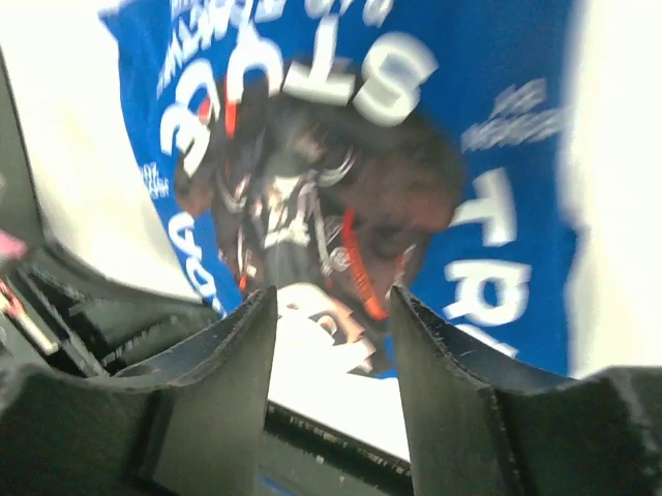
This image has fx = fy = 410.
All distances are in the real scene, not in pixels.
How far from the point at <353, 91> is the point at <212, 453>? 5.8 inches.
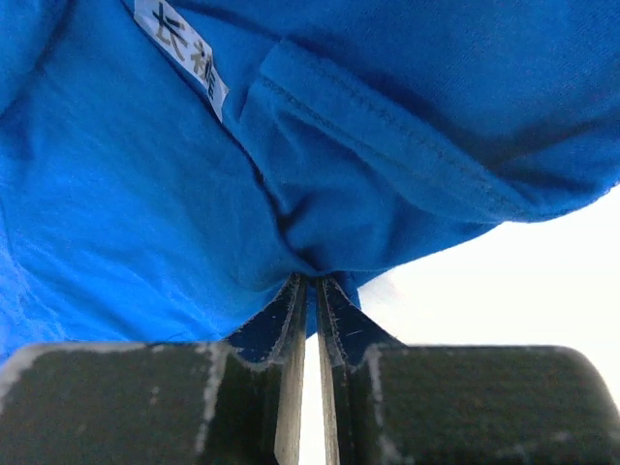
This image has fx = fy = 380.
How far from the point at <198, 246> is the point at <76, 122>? 2.5 inches.
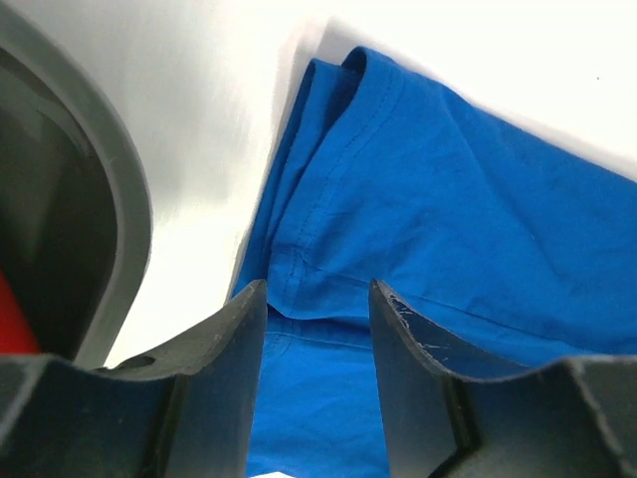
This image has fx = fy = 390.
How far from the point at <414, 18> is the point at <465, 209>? 3.6 inches.
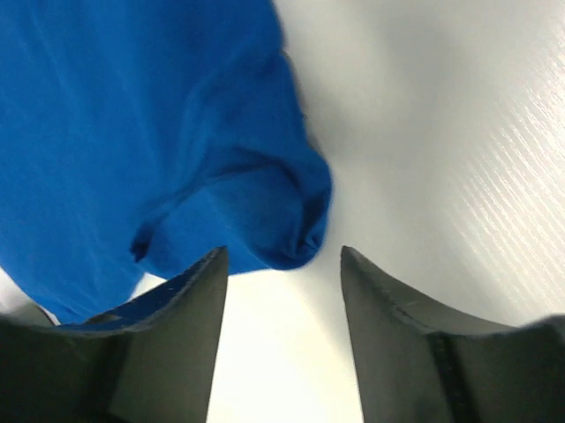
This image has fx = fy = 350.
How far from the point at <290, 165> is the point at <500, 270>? 4.3 inches.
